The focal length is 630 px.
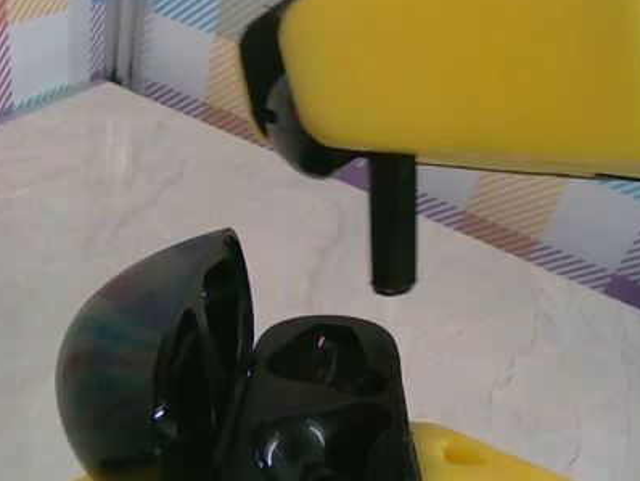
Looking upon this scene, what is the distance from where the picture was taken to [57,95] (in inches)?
28.71

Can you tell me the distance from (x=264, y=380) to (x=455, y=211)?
2.214 ft

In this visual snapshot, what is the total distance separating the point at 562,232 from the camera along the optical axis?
695 millimetres

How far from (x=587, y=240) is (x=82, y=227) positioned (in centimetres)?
51.5

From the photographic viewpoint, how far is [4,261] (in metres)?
0.473

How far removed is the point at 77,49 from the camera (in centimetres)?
74.0

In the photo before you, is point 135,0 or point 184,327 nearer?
point 184,327

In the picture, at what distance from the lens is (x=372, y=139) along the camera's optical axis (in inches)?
2.60

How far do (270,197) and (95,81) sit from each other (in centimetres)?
31.5

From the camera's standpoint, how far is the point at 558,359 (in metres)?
0.530

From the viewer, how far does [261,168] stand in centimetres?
67.2

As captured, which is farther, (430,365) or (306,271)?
(306,271)

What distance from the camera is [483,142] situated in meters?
0.060

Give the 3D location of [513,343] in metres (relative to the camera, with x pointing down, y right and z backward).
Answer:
(0.087, 0.163, -0.534)

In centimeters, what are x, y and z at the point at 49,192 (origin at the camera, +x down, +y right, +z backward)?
(-4.2, -23.9, -55.2)

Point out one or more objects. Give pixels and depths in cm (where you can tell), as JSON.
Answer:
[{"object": "black earbud", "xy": [389, 229]}, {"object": "charging case", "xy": [317, 456], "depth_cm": 7.0}]

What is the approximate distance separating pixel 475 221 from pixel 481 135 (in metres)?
0.688

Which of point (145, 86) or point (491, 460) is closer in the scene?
point (491, 460)
